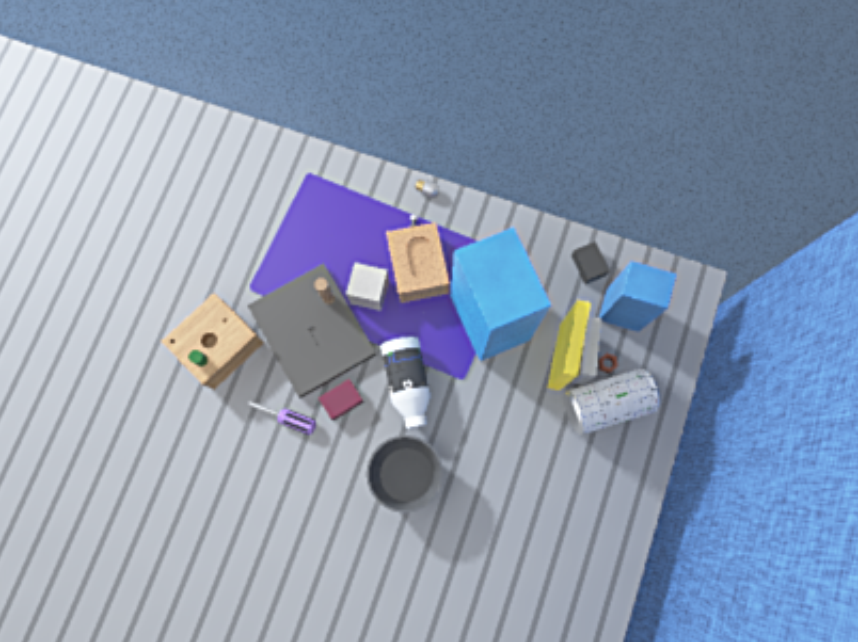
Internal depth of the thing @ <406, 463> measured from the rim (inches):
2 inches
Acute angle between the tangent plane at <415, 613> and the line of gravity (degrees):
90°
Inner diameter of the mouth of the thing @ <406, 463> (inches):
4 inches
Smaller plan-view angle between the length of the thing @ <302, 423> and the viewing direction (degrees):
67°
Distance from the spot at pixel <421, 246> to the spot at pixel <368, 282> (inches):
4 inches
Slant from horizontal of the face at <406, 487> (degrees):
2°
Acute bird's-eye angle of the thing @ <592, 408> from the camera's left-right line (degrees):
17°
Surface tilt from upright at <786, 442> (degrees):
0°
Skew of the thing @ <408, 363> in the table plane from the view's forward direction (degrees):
9°
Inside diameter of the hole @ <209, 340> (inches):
1 inch
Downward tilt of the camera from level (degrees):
75°
